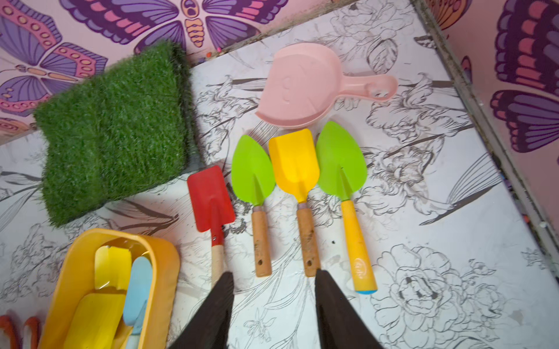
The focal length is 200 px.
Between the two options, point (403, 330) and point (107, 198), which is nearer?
point (403, 330)

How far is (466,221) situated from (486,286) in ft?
0.222

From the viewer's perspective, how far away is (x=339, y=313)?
68 millimetres

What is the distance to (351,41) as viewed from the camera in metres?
0.332

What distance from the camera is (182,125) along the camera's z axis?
1.133ft

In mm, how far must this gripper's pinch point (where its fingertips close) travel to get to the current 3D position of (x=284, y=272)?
201

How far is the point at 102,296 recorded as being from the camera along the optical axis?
0.308 metres

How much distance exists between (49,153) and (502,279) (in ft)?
2.511

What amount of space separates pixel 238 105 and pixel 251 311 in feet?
1.010

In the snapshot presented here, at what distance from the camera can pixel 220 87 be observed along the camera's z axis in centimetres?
37.6

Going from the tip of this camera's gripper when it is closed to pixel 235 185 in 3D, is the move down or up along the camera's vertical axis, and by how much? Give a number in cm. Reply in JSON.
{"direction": "up", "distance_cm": 2.9}

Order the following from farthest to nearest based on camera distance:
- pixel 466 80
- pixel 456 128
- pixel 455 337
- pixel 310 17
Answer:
pixel 310 17, pixel 466 80, pixel 456 128, pixel 455 337

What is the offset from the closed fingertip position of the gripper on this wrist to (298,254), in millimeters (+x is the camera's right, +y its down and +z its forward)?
(33, 60, 184)

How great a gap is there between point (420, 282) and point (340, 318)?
0.246 m

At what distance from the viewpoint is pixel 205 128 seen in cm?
36.2

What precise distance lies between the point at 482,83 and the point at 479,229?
0.207 m

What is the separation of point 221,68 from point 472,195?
1.428 ft

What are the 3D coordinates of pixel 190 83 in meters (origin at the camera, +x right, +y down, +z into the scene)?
(-0.168, -0.164, 0.393)

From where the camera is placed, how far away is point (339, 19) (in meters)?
0.347

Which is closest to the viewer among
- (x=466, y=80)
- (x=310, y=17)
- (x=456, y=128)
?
(x=456, y=128)

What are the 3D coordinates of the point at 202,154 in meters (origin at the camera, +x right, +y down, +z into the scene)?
(-0.130, -0.028, 0.352)

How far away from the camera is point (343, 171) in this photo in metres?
0.279

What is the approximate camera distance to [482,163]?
9.87 inches

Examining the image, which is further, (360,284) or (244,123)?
(244,123)

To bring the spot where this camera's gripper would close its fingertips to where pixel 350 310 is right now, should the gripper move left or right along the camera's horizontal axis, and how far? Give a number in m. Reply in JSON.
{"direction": "right", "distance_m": 0.026}

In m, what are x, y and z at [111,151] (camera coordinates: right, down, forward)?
(-0.302, -0.034, 0.364)

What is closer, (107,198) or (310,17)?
(107,198)
